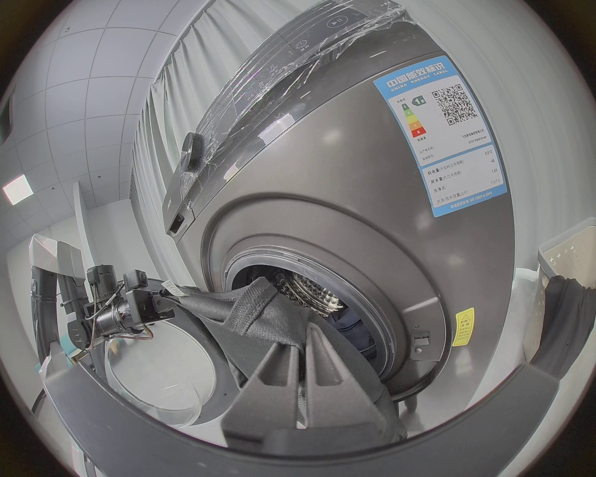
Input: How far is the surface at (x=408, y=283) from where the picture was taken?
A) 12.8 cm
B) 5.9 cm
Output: A) 12.8 cm
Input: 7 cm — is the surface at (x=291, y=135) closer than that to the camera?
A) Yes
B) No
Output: B) No
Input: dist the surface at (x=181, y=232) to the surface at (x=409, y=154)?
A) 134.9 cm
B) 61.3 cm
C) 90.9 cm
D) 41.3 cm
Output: D) 41.3 cm
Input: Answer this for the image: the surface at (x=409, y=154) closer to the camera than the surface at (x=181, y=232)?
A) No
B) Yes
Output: B) Yes
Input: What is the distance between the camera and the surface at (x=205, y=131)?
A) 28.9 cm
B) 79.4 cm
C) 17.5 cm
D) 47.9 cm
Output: C) 17.5 cm
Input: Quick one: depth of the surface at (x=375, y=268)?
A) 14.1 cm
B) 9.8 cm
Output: A) 14.1 cm
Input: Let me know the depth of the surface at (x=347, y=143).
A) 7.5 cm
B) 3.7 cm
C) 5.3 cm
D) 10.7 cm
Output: D) 10.7 cm
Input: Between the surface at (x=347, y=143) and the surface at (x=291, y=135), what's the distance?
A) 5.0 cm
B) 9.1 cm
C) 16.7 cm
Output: A) 5.0 cm
